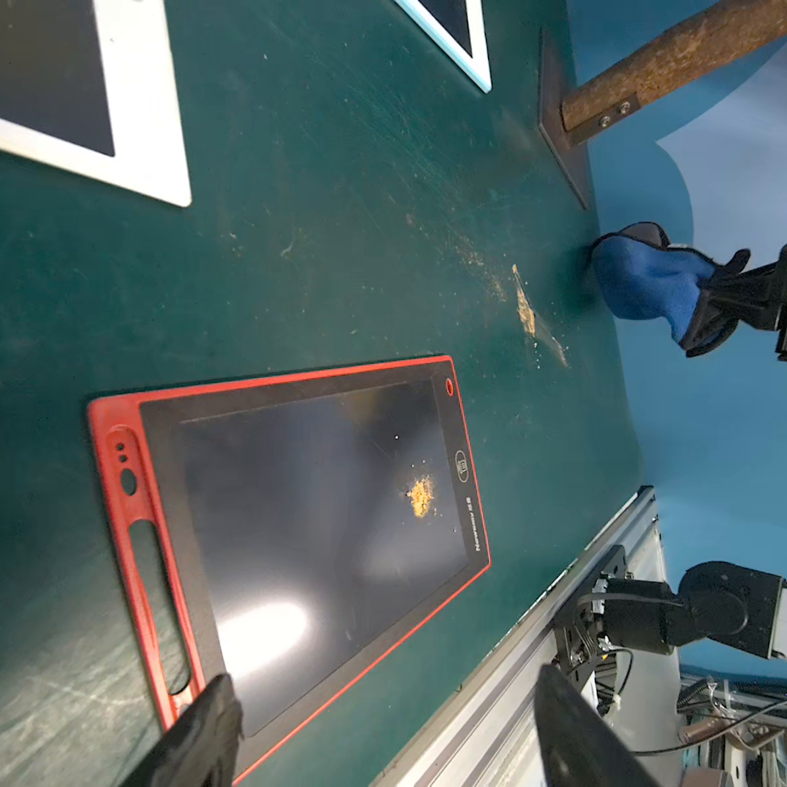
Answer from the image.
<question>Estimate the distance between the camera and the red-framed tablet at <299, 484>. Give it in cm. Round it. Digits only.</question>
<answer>20</answer>
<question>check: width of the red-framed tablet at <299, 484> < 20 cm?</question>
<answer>Yep.</answer>
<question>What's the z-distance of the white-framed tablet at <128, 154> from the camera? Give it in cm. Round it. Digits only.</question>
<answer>16</answer>
